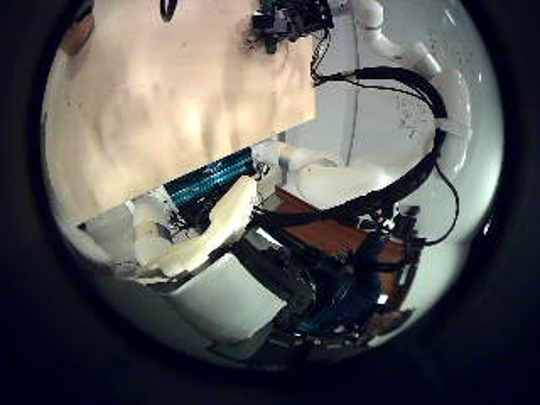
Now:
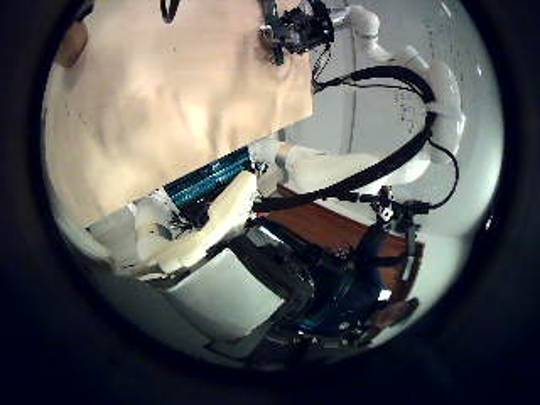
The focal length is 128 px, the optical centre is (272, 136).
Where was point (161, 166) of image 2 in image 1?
[160, 165]
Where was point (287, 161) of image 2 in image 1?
[291, 165]
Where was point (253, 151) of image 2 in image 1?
[256, 152]
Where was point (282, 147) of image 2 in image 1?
[285, 149]
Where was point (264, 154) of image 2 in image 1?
[266, 156]
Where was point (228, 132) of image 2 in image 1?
[231, 131]
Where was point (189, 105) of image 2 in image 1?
[193, 102]
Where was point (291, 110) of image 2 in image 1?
[293, 111]
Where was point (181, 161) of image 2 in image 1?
[182, 159]
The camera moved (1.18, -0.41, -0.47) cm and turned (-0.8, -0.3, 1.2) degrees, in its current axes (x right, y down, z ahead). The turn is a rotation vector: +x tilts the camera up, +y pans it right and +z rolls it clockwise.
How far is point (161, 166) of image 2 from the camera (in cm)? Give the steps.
Same point in image 1: (160, 165)
Lens distortion: too large to triangulate
Depth by eye ≈ 24.5 cm
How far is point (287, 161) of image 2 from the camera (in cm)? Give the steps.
Same point in image 1: (291, 165)
Lens distortion: small
With the camera's turn undone = (291, 165) rotated by (0.8, 0.3, -1.2) degrees = (292, 163)
Shift in x = 292 - 287 = 5 px, too small to triangulate
Depth by eye ≈ 38.1 cm
